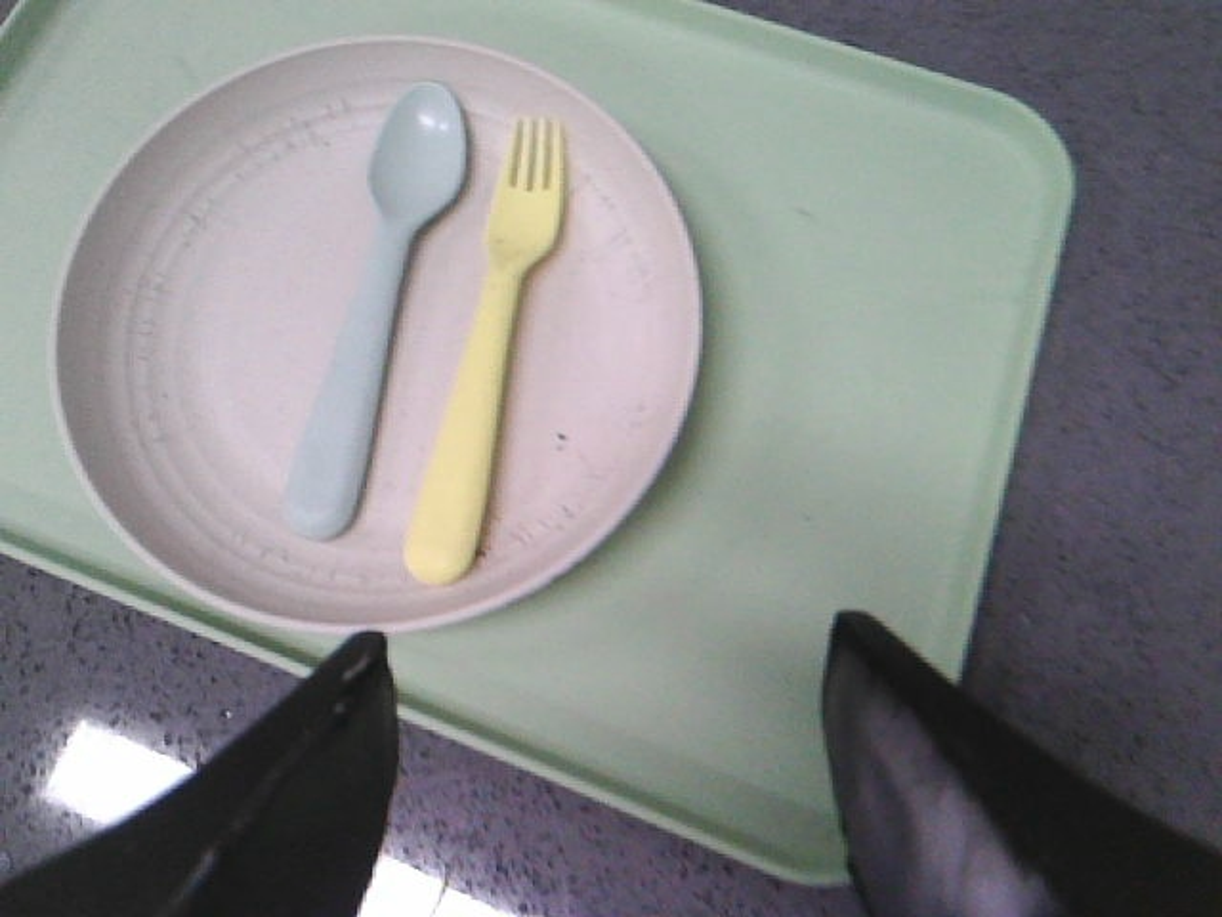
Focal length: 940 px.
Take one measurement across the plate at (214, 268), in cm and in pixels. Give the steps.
Physical span ≈ 19.5 cm
Edge pixels: (56, 334), (699, 334)
Span in the image = 699 - 56 = 643 px
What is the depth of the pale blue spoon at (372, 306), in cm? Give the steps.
Physical span ≈ 15.9 cm
Edge pixels: (299, 532), (444, 87)
Span in the image = sqrt((444 - 299)^2 + (532 - 87)^2) = 468 px
Depth = focal length * physical span / span in the image = 940 * 15.9 / 468 = 31.9 cm
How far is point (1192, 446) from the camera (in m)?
0.31
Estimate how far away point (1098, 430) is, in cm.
31.0
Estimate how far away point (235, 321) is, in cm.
31.3
